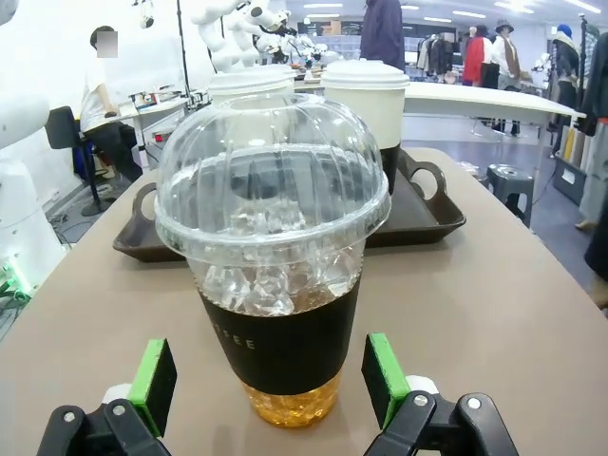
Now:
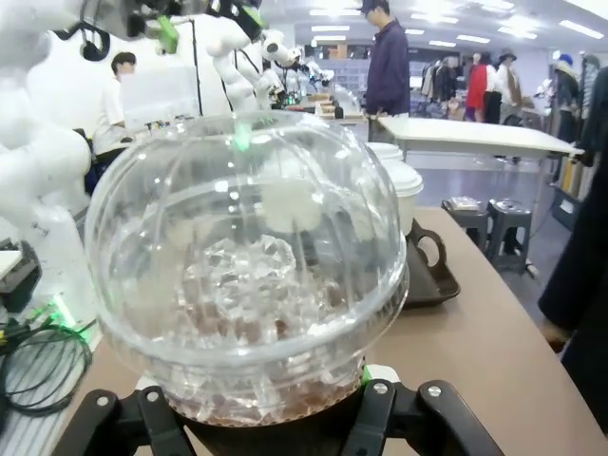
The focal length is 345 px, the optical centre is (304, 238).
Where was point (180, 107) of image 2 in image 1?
[165, 78]
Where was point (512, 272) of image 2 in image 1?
hidden
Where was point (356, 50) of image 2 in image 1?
[350, 27]
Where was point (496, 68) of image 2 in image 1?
[493, 41]
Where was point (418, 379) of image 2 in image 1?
[415, 330]
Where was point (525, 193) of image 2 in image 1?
[526, 163]
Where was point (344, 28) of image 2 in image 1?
[337, 5]
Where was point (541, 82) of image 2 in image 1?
[540, 55]
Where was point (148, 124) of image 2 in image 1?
[132, 96]
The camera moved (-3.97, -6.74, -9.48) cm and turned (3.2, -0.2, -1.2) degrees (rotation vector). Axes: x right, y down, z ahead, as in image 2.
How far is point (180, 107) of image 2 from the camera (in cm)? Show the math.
In image 1: (165, 78)
Lens distortion: too large to triangulate
Depth by eye: about 215.1 cm
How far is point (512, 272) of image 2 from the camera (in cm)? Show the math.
In image 1: hidden, so can't triangulate
Depth by eye: about 196.1 cm
